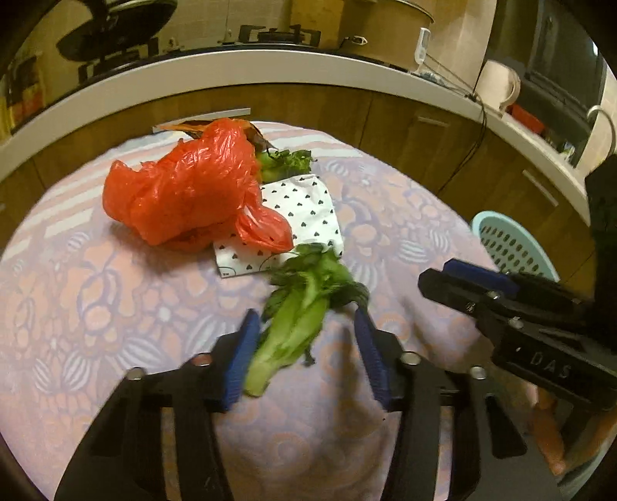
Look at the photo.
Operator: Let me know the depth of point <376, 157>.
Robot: It's about 47.7 centimeters away.
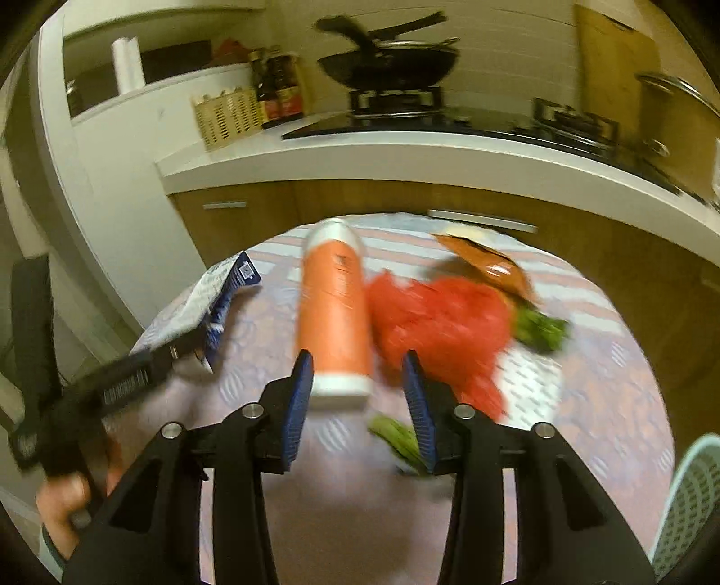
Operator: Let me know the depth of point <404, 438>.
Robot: It's about 15.5 centimeters away.
